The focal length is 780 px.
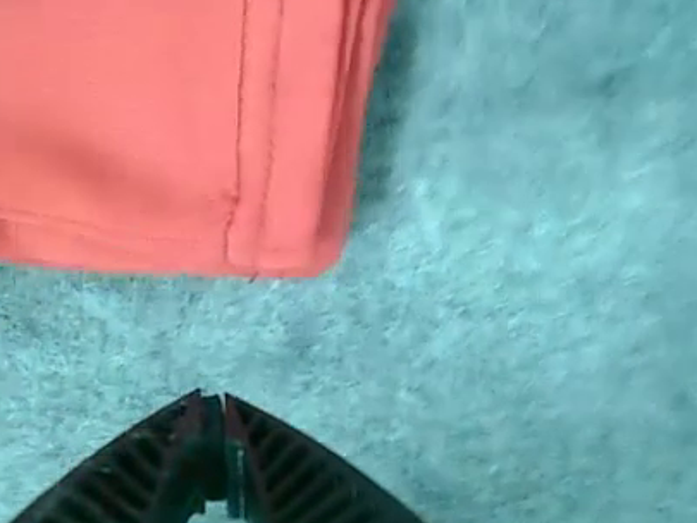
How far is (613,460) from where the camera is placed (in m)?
0.21

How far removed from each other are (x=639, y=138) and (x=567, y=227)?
0.076 ft

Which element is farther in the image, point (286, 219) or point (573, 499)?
point (573, 499)

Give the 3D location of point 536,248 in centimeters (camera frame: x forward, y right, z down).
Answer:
(18.1, 4.2, -0.3)

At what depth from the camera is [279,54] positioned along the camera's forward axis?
0.15 metres

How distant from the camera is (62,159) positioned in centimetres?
16.2

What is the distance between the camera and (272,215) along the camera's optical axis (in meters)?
0.16

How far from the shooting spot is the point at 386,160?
17.0cm

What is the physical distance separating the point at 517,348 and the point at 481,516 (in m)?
0.06

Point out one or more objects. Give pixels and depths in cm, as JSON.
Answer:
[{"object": "red shirt", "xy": [49, 76], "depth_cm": 15.7}]

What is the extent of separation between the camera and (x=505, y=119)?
0.17m

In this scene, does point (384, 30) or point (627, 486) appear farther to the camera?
point (627, 486)

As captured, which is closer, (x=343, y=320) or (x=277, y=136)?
(x=277, y=136)

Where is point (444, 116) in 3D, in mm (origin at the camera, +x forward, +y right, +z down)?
(166, 20, -30)

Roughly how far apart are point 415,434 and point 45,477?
0.11 meters

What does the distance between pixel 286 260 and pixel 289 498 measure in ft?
0.23

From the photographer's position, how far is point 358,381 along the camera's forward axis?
0.20 m

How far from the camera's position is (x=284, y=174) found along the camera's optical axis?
157 mm
